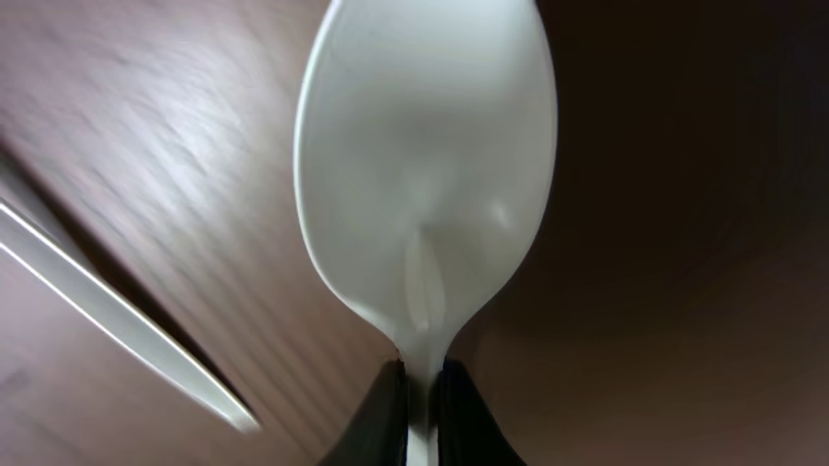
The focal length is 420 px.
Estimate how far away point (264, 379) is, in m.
0.132
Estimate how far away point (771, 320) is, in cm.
13.1
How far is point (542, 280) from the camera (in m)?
0.115
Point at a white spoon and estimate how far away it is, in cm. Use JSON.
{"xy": [424, 141], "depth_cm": 8.8}
